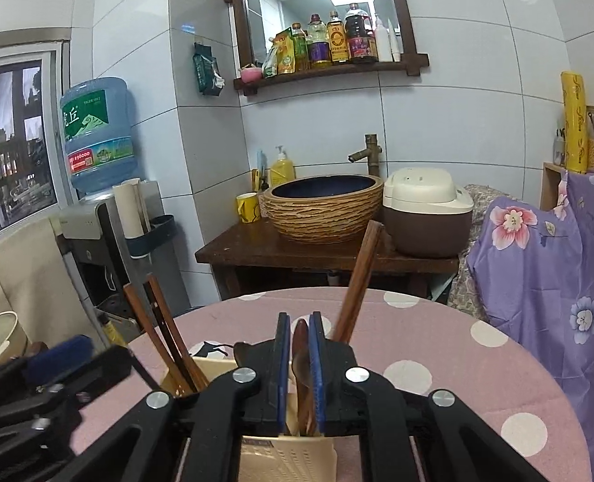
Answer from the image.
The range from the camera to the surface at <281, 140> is 1128 millimeters.
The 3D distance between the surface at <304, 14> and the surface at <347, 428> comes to 1281 millimeters.
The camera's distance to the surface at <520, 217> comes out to 526 millimeters.
